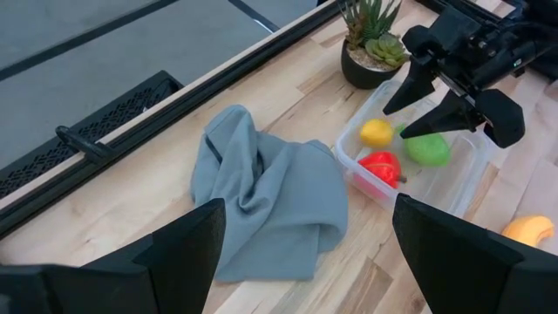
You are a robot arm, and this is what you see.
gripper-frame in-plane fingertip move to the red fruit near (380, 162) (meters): 0.115 right; 0.070 down
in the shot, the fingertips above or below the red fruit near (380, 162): below
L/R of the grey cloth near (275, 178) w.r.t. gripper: left
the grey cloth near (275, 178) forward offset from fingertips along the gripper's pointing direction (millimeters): 195
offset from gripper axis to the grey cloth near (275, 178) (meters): 0.017 left; 0.072 down
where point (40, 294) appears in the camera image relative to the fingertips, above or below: below
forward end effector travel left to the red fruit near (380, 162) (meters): 0.241
